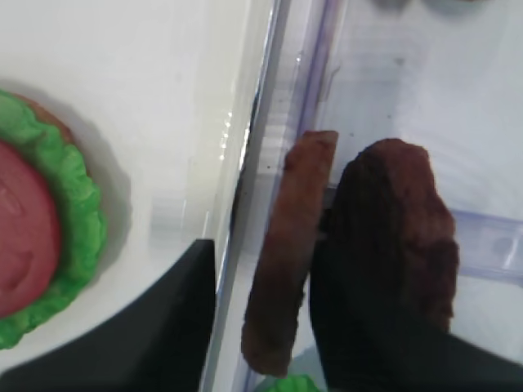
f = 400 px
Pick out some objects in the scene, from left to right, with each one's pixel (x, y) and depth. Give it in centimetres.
1. red toy tomato slice: [30, 235]; 15.9 cm
2. brown toy bread bun: [42, 114]; 16.6 cm
3. green toy lettuce: [83, 228]; 16.8 cm
4. dark brown toy meat: [389, 218]; 12.3 cm
5. clear plastic container: [444, 77]; 19.2 cm

